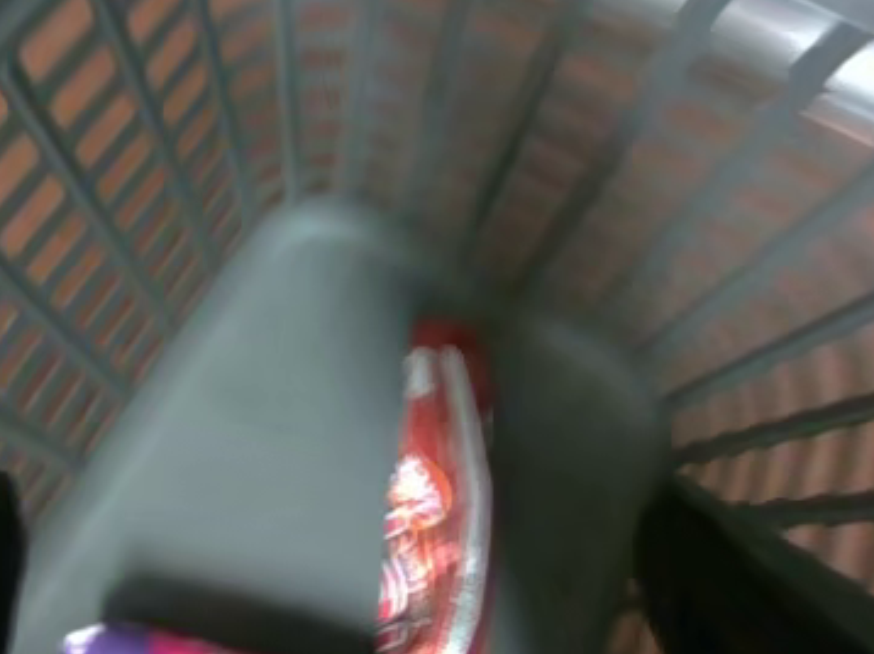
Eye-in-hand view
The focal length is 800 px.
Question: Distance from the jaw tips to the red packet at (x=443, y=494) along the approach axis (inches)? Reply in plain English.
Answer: Looking down the gripper's axis, the fingertips are behind the red packet at (x=443, y=494) by 7.4 inches.

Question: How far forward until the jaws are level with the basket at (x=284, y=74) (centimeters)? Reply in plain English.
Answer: Ignoring sideways offset, the basket at (x=284, y=74) is ahead of the fingertips along the gripper's axis by 24.8 centimeters.

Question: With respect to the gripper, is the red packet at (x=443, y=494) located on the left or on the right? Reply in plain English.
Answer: To bring the tool in line with the red packet at (x=443, y=494), nudge it right.

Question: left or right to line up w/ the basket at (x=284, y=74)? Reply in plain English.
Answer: Horizontally, the basket at (x=284, y=74) is offset from the gripper to the left.

